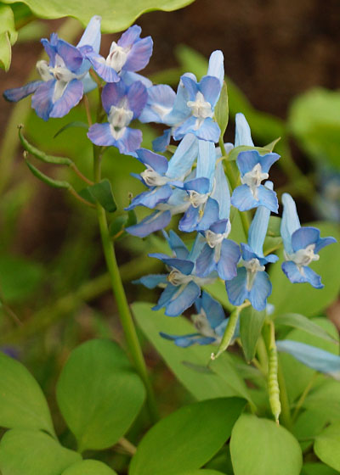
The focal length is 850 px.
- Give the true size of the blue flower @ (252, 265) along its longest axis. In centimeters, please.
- 2.4 centimetres.
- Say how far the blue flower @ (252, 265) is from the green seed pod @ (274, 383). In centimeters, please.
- 2.4 centimetres.
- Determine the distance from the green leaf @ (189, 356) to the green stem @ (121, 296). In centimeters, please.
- 2.4 centimetres.
